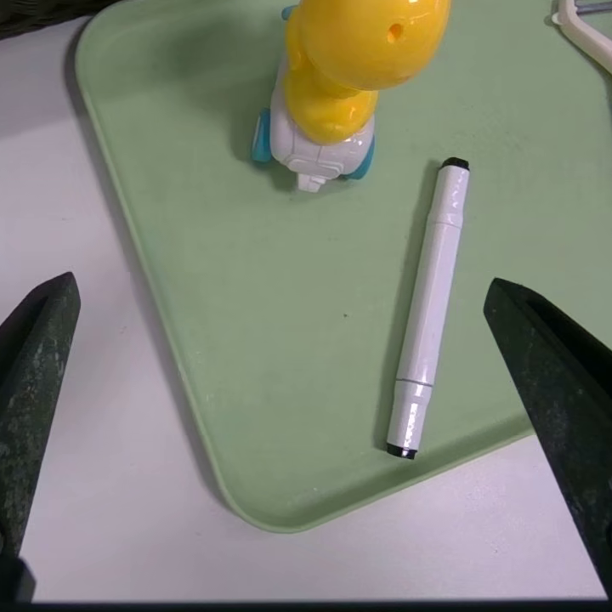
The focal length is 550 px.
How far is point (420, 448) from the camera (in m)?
0.276
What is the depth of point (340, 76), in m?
0.199
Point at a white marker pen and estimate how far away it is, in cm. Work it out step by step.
Location: (432, 306)
Edges: (399, 456), (459, 160)
Size in the image = √((459 − 399)² + (456 − 160)²) = 302 px
Physical size ≈ 15.2 cm
Distance from the camera = focal length × physical size ÷ size in the image = 550 × 15.2 ÷ 302 = 27.7 cm
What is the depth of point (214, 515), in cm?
26.4
